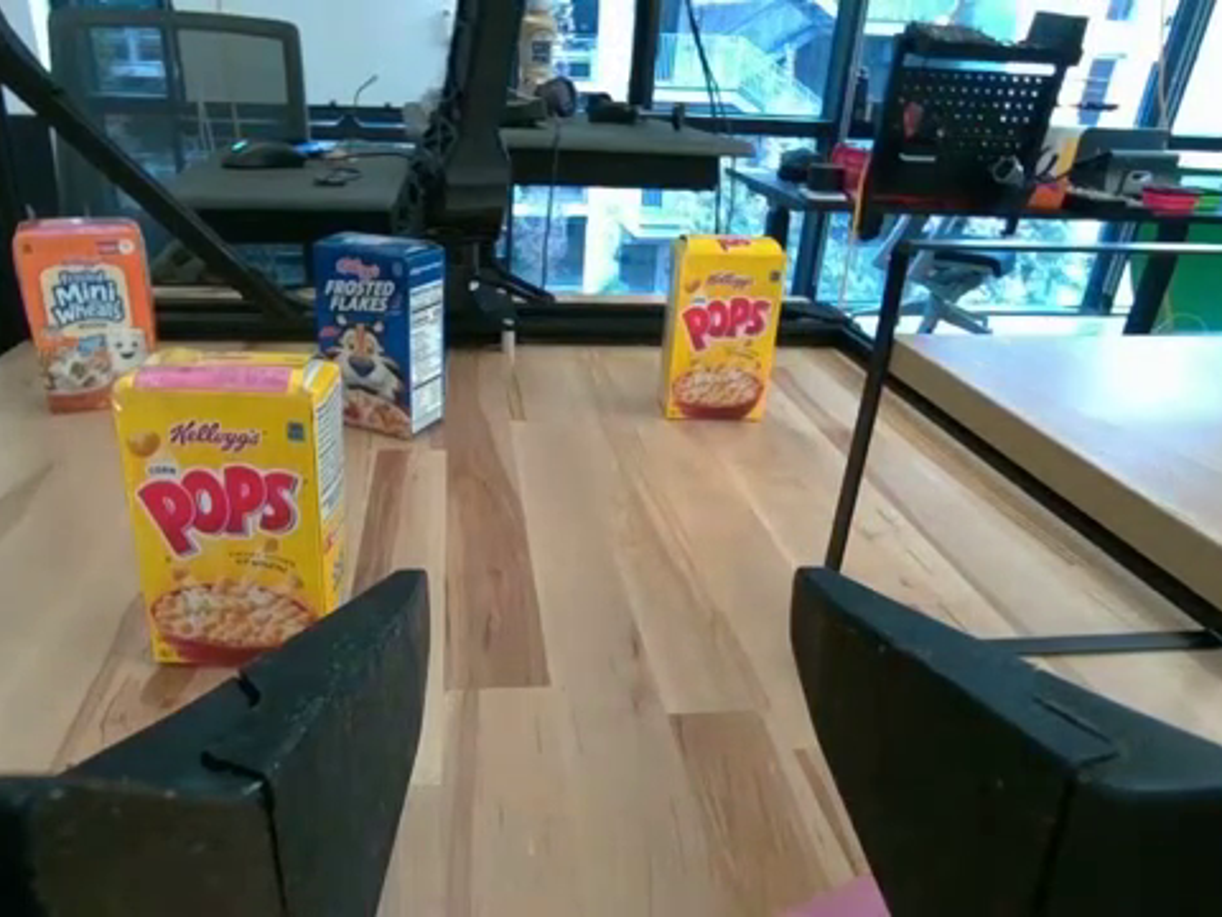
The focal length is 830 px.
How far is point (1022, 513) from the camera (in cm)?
49.5
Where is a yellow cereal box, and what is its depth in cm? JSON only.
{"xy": [225, 416], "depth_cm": 29.6}
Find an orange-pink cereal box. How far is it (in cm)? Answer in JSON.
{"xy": [77, 255], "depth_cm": 53.2}
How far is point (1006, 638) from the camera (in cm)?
38.2
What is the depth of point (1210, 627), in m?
0.39
